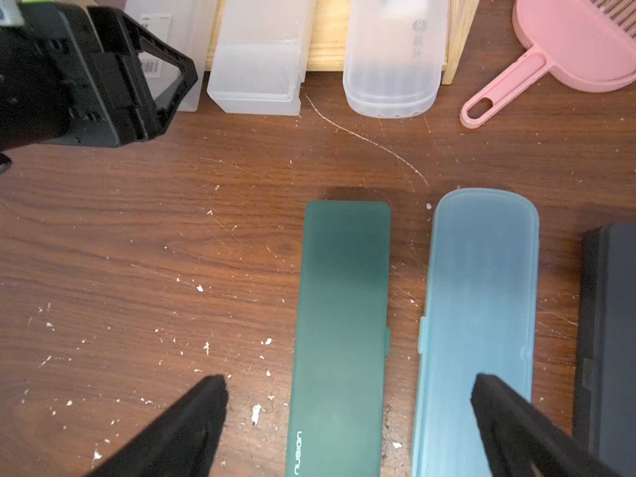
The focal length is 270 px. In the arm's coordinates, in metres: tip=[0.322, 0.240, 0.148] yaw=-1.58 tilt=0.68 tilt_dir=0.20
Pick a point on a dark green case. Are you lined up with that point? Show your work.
Dark green case: at (342, 310)
Going straight down, the gripper lands at: (361, 341)
Offset right in the picture ≈ -0.014 m
Offset up in the picture ≈ 0.022 m
Picture right, in the arm's axes = (cos(yaw), sin(yaw)) = (cos(-1.58), sin(-1.58)) = (-0.009, -1.000)
Picture up, in the arm's axes = (-sin(yaw), cos(yaw)) = (1.000, -0.009)
Move = offset right · picture right + offset up · picture up = -0.014 · (-0.009, -1.000) + 0.022 · (1.000, -0.009) = (0.022, 0.014) m
Target = tip + move = (0.322, 0.240) + (0.022, 0.014) = (0.344, 0.254) m
Distance to move = √(0.022² + 0.014²) = 0.026 m
Lined up (within 0.02 m)? 0.026 ≥ 0.02, so no
